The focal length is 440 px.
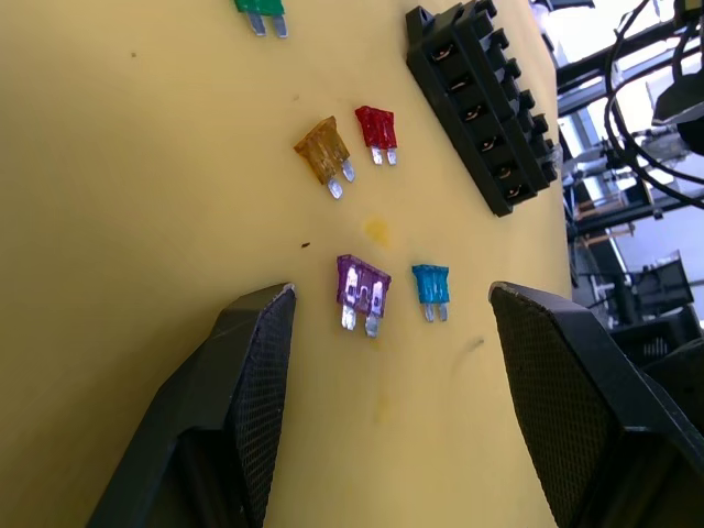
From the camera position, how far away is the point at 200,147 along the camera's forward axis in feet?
0.307

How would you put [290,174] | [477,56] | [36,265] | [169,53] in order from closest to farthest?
[36,265], [169,53], [290,174], [477,56]

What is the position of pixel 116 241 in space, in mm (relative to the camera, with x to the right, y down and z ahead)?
(-41, -4, 76)

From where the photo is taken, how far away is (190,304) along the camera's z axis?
8.3 cm

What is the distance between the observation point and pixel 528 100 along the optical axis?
204 millimetres

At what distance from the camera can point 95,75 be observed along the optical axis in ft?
0.264

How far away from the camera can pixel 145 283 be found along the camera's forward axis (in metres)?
0.078

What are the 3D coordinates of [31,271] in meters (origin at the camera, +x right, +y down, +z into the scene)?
(-0.049, 0.001, 0.066)

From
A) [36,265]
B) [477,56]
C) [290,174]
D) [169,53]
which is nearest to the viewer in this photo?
[36,265]

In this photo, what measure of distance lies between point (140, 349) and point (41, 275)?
0.019 metres

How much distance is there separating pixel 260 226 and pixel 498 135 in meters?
0.140

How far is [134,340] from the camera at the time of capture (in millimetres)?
74

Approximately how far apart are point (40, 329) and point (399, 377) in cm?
8.7

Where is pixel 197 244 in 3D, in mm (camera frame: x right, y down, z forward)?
(-31, -3, 87)

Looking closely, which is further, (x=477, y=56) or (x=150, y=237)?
(x=477, y=56)

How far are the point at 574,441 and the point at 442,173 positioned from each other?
140mm

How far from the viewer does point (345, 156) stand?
12.9cm

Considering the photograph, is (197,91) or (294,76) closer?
(197,91)

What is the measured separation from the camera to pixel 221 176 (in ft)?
0.315

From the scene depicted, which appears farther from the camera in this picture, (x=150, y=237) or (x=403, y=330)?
(x=403, y=330)

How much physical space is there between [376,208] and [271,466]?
0.088 meters

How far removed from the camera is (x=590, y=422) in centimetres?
6.0

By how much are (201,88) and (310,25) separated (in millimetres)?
59
